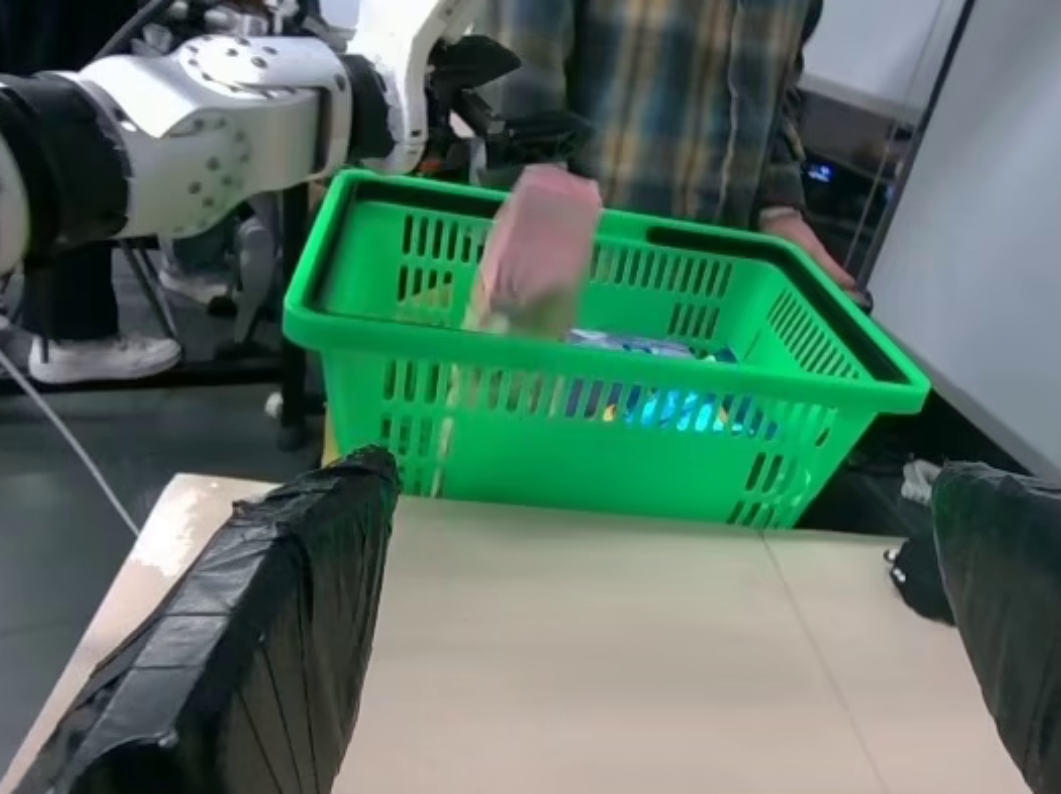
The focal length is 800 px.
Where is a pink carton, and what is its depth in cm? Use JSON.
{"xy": [534, 251], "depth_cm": 47.0}
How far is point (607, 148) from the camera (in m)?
0.81
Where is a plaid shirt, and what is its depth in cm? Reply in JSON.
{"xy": [661, 55], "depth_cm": 78.7}
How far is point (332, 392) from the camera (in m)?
0.49
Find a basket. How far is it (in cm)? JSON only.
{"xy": [591, 390], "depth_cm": 50.7}
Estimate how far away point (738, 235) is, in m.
0.74
